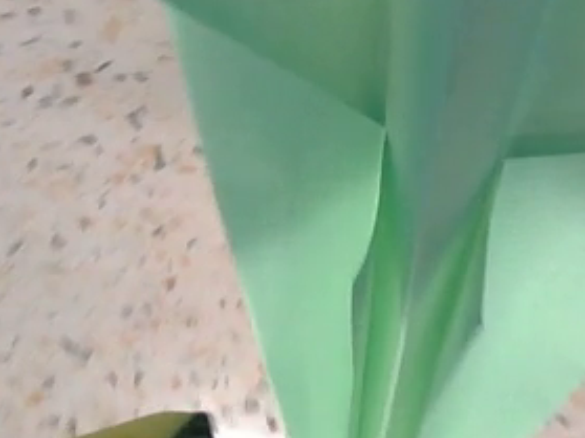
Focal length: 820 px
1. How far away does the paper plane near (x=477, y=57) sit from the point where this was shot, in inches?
5.4 inches, roughly.
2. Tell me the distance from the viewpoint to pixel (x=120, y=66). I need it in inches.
It's about 6.4 inches away.
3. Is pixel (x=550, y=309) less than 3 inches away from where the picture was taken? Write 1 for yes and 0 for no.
0
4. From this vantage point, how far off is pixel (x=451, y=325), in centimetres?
The depth is 15.3 centimetres.
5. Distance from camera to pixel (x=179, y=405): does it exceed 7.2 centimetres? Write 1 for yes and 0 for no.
1
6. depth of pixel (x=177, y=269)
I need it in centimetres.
It's 16.9 centimetres away.
